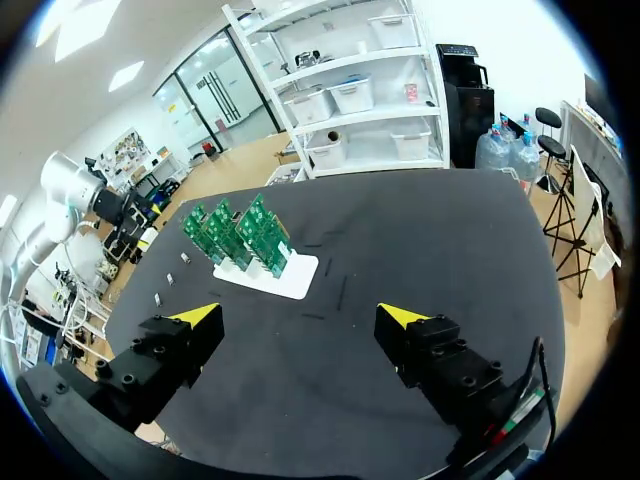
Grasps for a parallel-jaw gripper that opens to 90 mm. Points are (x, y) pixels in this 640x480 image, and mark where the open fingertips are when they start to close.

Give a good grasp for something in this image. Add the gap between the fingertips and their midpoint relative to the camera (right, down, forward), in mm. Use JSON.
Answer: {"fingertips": [[241, 247], [272, 206]], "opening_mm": 75, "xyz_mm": [-65, -9, 276]}

